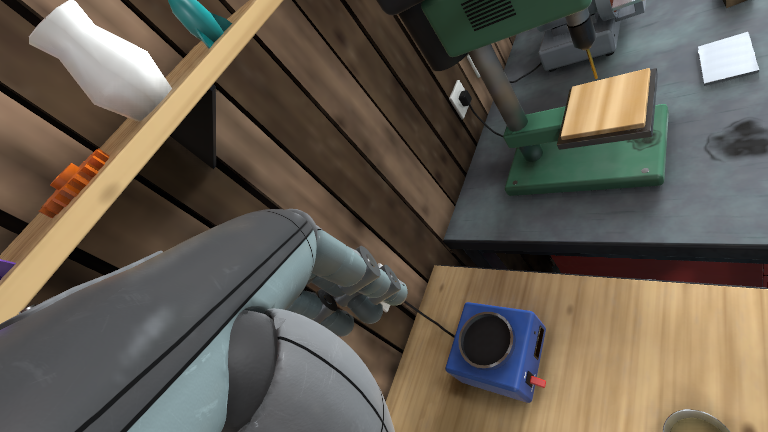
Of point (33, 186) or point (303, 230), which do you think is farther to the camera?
point (33, 186)

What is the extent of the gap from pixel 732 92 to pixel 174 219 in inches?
44.25

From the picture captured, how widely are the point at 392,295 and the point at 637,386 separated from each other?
0.616 meters

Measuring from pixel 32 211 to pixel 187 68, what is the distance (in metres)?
0.260

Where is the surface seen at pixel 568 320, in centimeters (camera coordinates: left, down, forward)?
(-36.0, 20.4, 74.2)

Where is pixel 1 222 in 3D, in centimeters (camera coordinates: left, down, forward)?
(44.2, 0.7, 43.9)

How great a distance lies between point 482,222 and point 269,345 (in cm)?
97.6

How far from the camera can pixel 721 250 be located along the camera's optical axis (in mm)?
672

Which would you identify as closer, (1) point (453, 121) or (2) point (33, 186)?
(2) point (33, 186)

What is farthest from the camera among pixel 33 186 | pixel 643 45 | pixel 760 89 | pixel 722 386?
pixel 643 45

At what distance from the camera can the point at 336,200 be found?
794mm

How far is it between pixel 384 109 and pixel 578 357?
2.171 ft

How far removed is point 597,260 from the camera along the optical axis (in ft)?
3.865

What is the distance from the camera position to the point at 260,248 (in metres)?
0.104

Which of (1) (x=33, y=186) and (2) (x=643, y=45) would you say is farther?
(2) (x=643, y=45)

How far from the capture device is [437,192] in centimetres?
106.1

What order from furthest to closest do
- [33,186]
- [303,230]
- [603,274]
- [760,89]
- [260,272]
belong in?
[603,274] > [760,89] > [33,186] > [303,230] > [260,272]

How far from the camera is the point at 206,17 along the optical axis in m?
0.387

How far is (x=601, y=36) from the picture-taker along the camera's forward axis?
105.7 centimetres

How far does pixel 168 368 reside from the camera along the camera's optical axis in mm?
63

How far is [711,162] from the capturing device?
0.758 meters

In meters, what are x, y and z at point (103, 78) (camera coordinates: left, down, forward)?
(0.242, -0.119, 0.328)

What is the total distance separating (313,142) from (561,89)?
0.807 m
